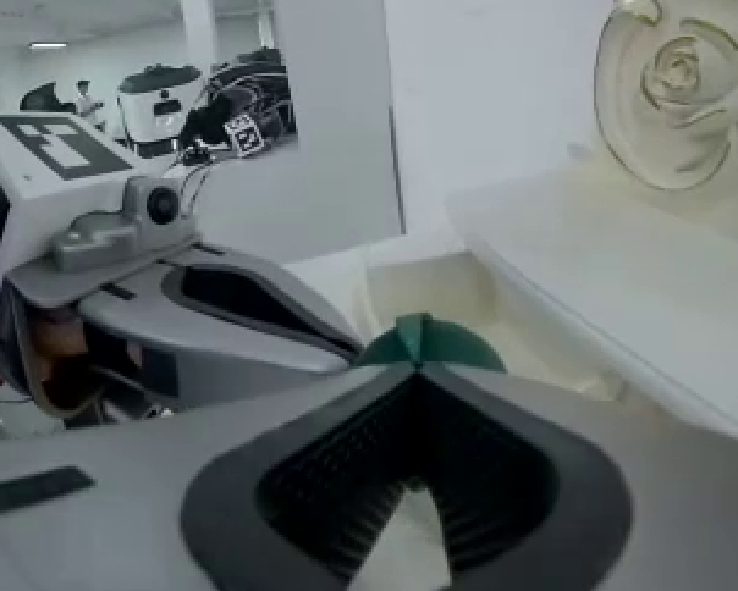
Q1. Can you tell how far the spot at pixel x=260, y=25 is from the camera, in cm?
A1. 316.6 cm

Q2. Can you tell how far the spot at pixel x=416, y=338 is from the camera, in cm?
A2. 12.9 cm

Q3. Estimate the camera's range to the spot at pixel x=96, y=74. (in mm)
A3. 3297 mm

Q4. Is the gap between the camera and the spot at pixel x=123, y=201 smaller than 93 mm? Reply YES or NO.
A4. NO

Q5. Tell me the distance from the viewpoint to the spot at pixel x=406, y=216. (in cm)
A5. 98.3 cm

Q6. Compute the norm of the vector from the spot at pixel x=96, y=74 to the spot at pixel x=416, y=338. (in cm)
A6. 505.3 cm

